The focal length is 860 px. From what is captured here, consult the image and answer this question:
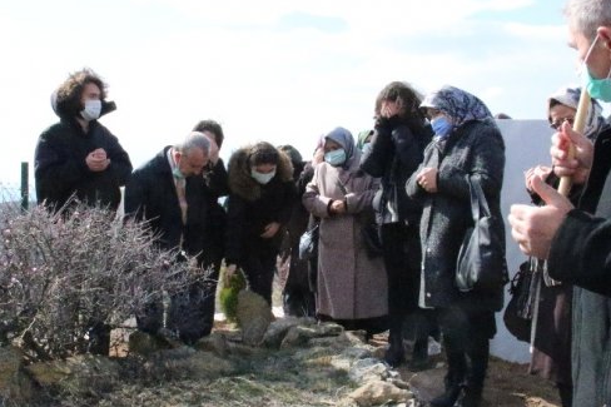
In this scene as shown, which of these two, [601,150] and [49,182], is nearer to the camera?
[601,150]

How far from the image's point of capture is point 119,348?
17.3 ft

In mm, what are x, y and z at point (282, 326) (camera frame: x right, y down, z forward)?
(-153, 802, 5686)

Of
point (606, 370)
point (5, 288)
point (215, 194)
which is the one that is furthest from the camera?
point (215, 194)

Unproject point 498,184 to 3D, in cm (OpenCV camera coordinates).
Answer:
(111, -11, 505)

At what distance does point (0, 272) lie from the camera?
429 cm

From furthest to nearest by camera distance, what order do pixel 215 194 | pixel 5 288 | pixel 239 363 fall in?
pixel 215 194
pixel 239 363
pixel 5 288

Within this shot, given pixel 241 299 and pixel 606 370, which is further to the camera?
pixel 241 299

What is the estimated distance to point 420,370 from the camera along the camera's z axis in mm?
6318

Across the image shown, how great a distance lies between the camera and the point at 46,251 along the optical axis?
4344mm

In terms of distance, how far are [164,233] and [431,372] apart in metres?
2.07

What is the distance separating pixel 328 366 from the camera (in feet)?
16.6

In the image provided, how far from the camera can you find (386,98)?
20.4 ft

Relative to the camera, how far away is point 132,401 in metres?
4.15

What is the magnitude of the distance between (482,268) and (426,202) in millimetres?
751

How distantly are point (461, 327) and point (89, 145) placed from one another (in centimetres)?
263

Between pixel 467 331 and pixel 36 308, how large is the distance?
2465 mm

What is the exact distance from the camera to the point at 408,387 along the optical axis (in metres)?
4.94

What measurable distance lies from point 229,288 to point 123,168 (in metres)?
1.88

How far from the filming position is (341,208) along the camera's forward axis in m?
6.44

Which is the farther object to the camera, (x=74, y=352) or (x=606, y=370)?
(x=74, y=352)

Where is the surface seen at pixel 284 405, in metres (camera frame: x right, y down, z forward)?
(-0.10, 1.00, 4.33)

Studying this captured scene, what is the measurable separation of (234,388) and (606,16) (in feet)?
9.65
